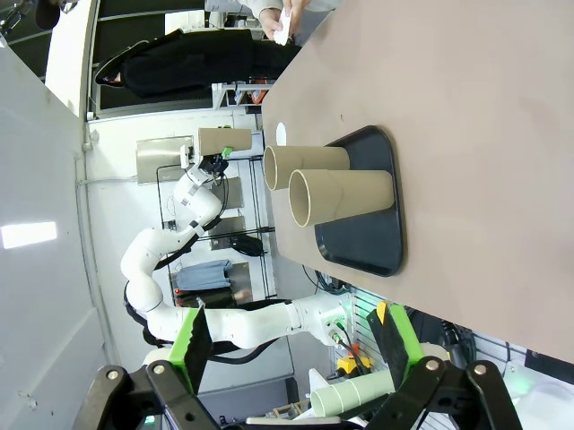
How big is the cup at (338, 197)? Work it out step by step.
Real size ≈ 17.0 cm
Edges: (289, 197), (394, 197)
Size in pixels = 394 − 289 = 105 px
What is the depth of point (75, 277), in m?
3.19
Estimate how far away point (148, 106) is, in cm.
405.3
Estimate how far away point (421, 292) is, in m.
0.47
